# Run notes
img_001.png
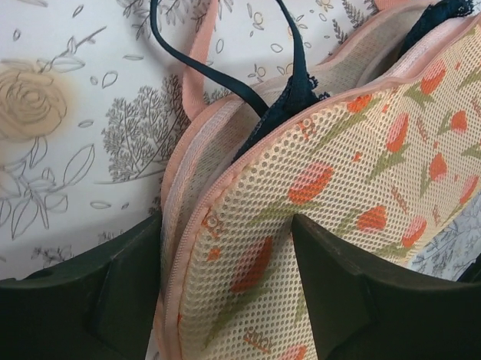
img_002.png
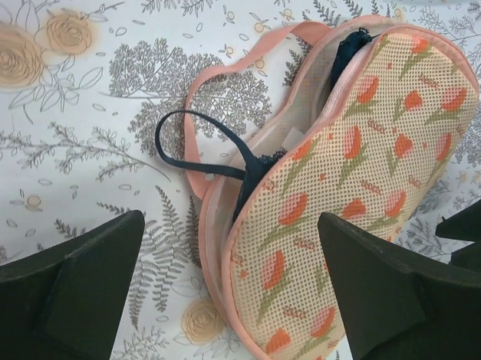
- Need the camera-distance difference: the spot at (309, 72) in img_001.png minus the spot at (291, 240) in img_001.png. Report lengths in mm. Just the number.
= 41
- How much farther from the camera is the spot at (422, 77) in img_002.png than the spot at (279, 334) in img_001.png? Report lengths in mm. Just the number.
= 123
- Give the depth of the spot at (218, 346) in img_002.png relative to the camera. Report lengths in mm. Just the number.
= 257
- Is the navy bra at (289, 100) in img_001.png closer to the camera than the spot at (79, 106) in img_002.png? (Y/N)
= Y
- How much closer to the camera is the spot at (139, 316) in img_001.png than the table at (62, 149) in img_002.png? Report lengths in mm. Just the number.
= 99
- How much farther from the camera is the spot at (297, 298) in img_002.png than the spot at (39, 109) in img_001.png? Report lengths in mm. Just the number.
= 111
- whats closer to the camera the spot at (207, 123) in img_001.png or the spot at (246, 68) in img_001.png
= spot at (207, 123) in img_001.png
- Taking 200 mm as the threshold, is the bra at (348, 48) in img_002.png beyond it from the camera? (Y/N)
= Y
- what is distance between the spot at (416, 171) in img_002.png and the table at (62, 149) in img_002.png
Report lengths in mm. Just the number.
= 289
